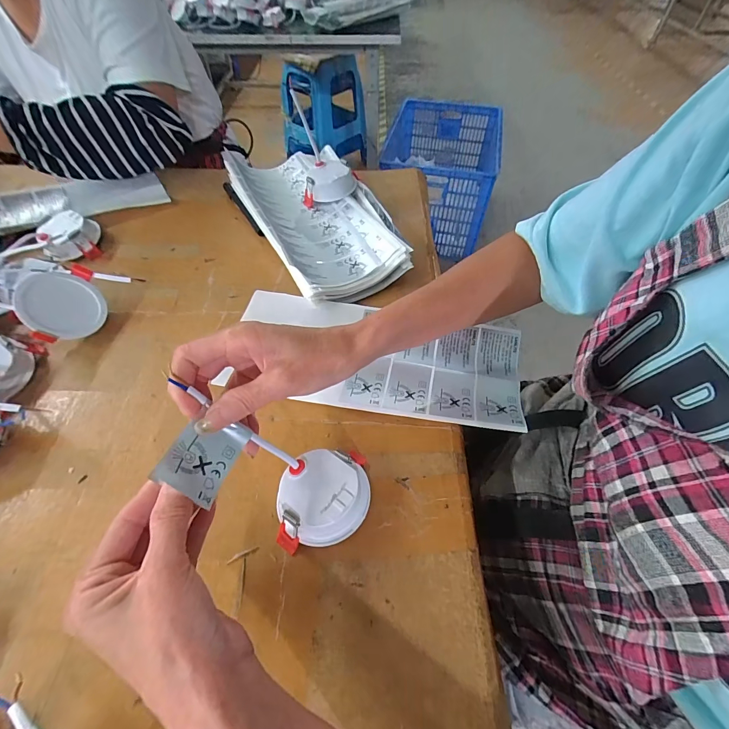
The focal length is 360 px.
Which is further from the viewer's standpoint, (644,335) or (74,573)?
(74,573)

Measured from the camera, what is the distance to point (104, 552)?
0.627ft

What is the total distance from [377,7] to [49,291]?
1409 mm

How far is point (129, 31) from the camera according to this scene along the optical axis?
0.505 m

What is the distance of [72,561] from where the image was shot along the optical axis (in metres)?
0.268

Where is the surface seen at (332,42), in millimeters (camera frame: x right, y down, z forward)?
(-102, -1035, 1167)

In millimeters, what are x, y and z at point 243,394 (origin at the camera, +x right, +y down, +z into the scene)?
(-79, 20, 237)

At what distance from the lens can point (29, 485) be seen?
30.1cm

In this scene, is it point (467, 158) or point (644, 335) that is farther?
point (467, 158)

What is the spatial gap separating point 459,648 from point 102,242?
59.8 centimetres

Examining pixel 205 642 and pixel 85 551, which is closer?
pixel 205 642

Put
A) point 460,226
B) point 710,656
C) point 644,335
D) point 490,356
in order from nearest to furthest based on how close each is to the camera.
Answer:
point 710,656, point 644,335, point 490,356, point 460,226

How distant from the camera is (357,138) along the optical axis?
7.670 ft

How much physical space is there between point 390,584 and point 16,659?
0.245 m

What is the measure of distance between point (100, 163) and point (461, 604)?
28.07 inches

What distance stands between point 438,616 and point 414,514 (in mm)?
66

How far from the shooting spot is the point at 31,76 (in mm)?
645

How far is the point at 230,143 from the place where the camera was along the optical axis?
0.834 metres

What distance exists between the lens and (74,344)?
0.387m

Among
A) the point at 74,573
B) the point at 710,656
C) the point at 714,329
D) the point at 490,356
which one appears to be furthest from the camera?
the point at 490,356

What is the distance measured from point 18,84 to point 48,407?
723 millimetres

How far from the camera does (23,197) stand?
539 mm

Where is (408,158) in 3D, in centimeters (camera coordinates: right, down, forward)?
(25.5, -119.2, 209.9)
